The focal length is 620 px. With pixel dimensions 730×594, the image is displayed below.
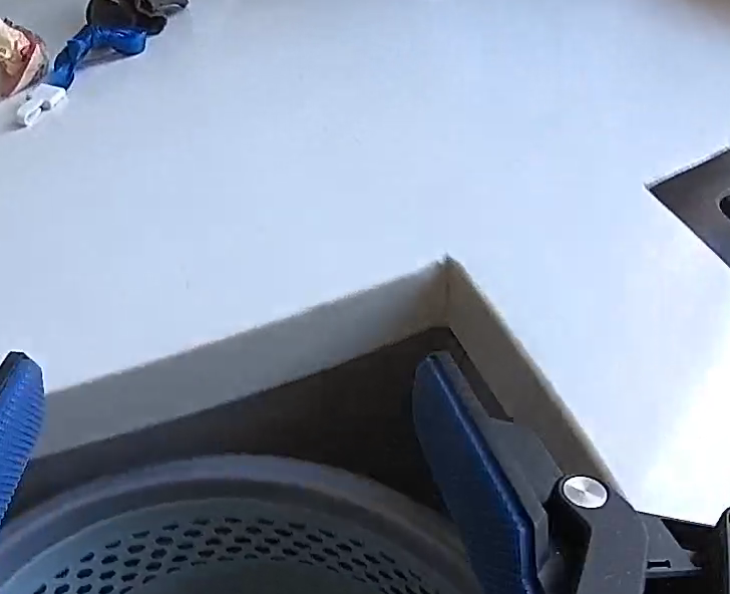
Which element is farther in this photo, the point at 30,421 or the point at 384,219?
the point at 384,219

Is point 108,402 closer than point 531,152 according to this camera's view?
Yes

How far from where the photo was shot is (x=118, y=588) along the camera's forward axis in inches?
10.87

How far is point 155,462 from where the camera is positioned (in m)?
0.247

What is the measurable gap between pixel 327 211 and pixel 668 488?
6.37 inches

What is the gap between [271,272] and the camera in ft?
0.725

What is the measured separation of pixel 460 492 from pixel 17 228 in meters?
0.240

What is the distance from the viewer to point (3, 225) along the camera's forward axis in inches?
9.91

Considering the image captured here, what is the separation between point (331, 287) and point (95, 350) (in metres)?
0.085

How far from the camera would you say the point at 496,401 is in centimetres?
22.5

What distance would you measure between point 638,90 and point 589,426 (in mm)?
200

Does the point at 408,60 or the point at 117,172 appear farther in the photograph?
the point at 408,60

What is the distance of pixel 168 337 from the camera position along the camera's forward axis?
0.666 ft

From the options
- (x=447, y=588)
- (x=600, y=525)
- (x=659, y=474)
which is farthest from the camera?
(x=447, y=588)

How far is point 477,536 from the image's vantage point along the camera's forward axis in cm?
8.8

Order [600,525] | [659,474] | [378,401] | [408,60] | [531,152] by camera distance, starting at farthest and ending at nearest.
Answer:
[408,60] → [378,401] → [531,152] → [659,474] → [600,525]

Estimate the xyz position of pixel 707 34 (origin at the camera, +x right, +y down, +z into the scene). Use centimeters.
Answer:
(23.4, -15.6, 33.2)

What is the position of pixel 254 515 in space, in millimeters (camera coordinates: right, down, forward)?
(-45, 97, 258)

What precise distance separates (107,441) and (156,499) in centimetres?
3.3

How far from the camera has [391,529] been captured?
8.89 inches

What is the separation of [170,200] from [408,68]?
0.493ft

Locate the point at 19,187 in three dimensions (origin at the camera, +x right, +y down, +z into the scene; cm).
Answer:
(-17.3, -5.3, 27.2)

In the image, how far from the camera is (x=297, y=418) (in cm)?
26.2
